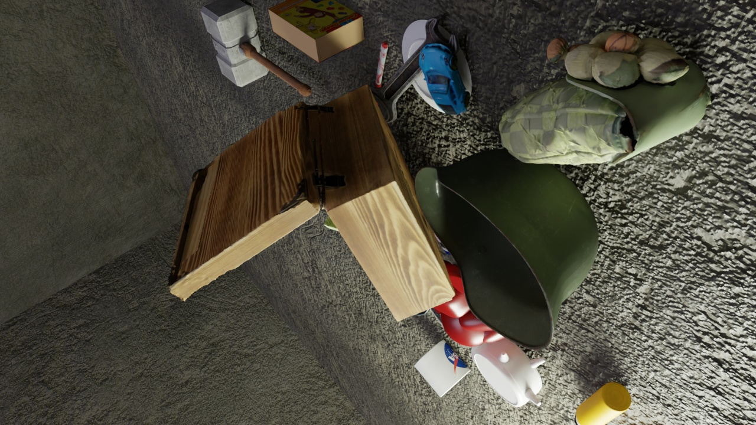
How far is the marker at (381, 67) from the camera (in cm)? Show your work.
Opposite edges: (385, 41), (377, 88)
Actual size across the line of sight: about 7.5 cm
Size in pixels = sqrt((385 - 377)^2 + (88 - 41)^2) = 48 px
Focal length: about 540 px
Distance = focal length * actual size / size in pixels = 540 * 7.5 / 48 = 84.4 cm
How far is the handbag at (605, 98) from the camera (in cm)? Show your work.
Opposite edges: (507, 110), (710, 102)
Actual size across the line of sight: about 18.8 cm
Size in pixels = sqrt((710 - 507)^2 + (110 - 102)^2) = 203 px
Distance = focal length * actual size / size in pixels = 540 * 18.8 / 203 = 50.0 cm
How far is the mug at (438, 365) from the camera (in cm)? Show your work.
Opposite edges: (427, 351), (455, 385)
Actual size across the line of sight: about 10.0 cm
Size in pixels = sqrt((455 - 427)^2 + (385 - 351)^2) = 44 px
Distance = focal length * actual size / size in pixels = 540 * 10.0 / 44 = 122.7 cm
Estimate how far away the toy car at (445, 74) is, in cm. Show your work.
Opposite edges: (431, 43), (456, 114)
Actual size across the line of sight: about 9.6 cm
Size in pixels = sqrt((456 - 431)^2 + (114 - 43)^2) = 75 px
Distance = focal length * actual size / size in pixels = 540 * 9.6 / 75 = 69.1 cm
